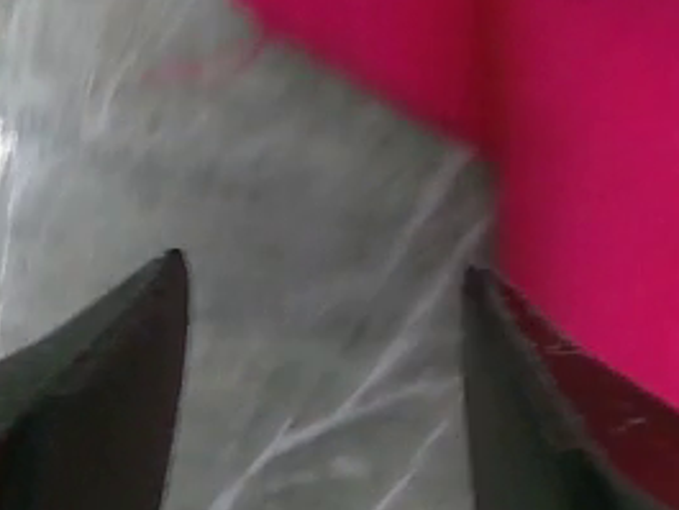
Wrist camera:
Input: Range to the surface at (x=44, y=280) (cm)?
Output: 19.0 cm
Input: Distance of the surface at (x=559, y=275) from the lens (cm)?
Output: 19.6 cm
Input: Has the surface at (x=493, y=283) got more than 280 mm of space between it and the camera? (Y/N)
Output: N
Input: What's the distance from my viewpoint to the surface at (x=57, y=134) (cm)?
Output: 18.1 cm
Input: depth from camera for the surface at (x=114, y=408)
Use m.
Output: 0.109 m
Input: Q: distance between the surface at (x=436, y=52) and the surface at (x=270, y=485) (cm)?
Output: 9.7 cm
